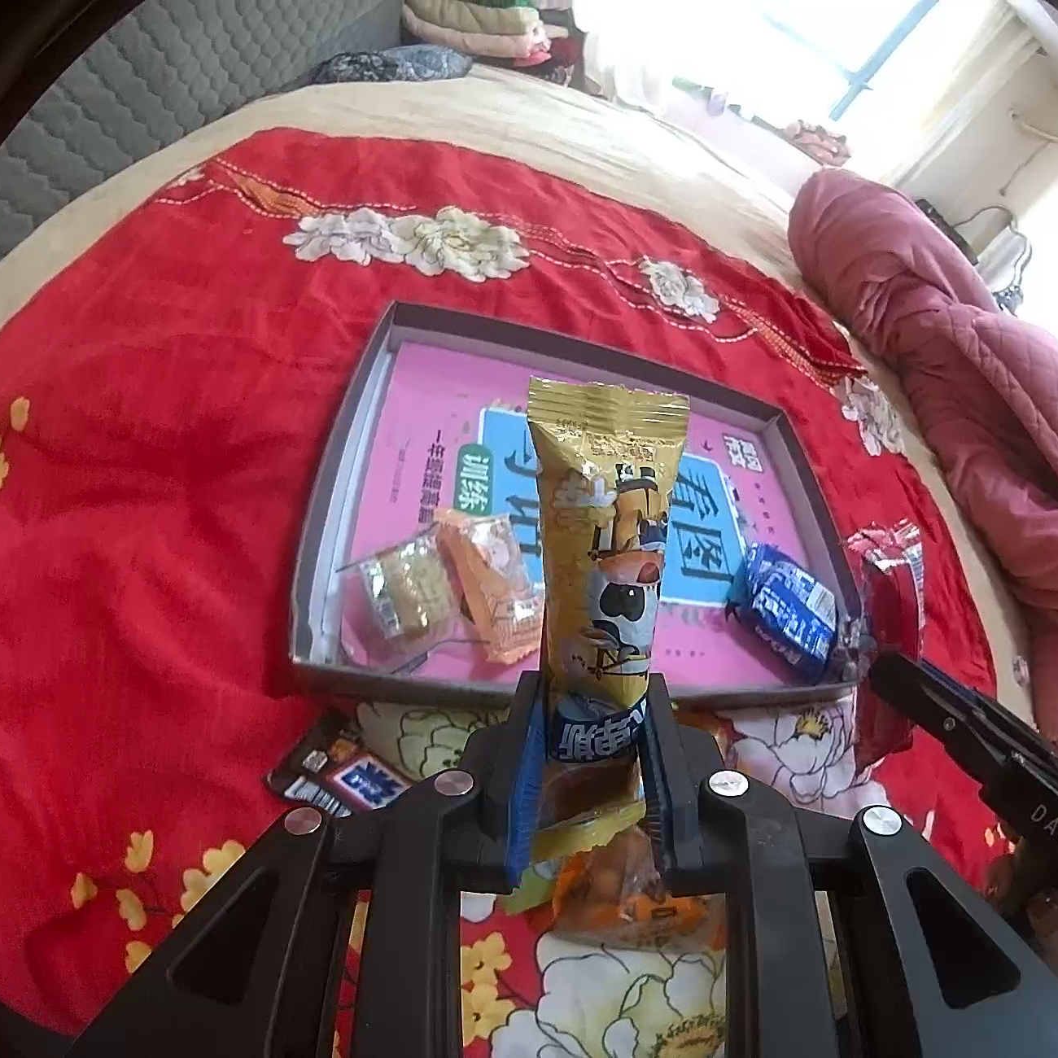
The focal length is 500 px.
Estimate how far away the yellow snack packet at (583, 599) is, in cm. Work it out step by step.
True span ~ 8.2 cm
Edges: (564, 761), (610, 386)
Span in the image = sqrt((610 - 564)**2 + (761 - 386)**2) = 378 px
Distance = focal length * true span / span in the image = 500 * 8.2 / 378 = 10.8 cm
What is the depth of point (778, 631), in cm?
25.8
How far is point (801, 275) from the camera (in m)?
0.755
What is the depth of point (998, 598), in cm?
48.9
